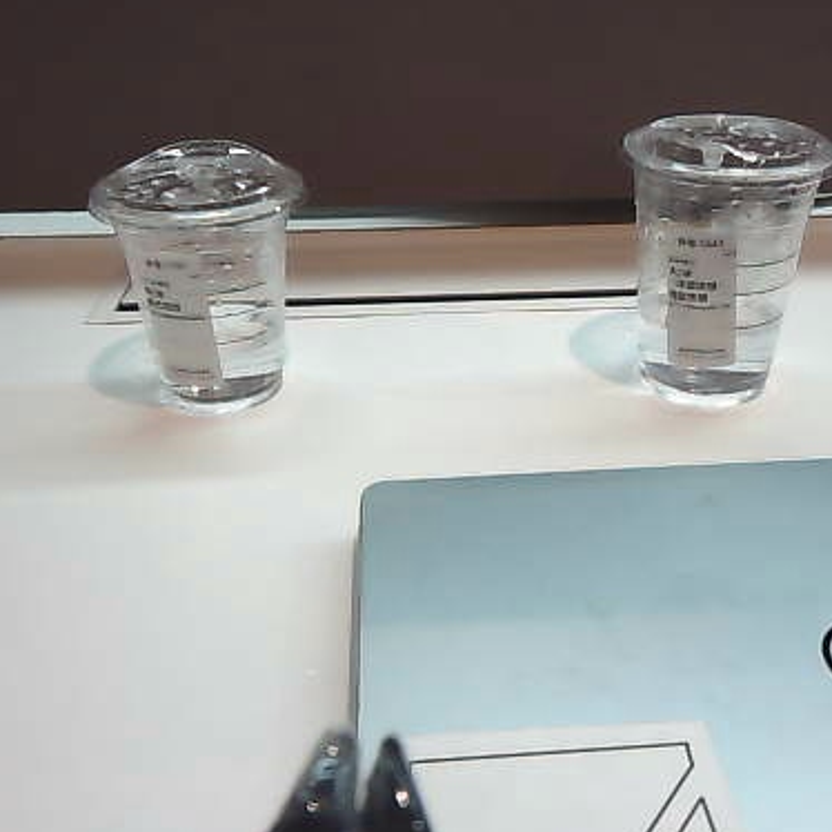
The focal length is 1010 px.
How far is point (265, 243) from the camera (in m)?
0.467
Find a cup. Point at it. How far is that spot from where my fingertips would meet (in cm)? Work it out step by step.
Where the fingertips would meet: pixel (365, 772), depth ≈ 9.5 cm
Cup: pixel (724, 181), depth ≈ 44.1 cm
Ahead = object depth − fingertip depth = 44.1 − 9.5 = 34.6 cm
Right of the fingertips ≈ 12.3 cm
Down from the fingertips ≈ -11.9 cm
Distance = √(ahead² + right² + down²) = √(34.6² + 12.3² + (-11.9)²) = 38.6 cm
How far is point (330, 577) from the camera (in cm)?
38.5
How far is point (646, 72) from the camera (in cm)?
69.2
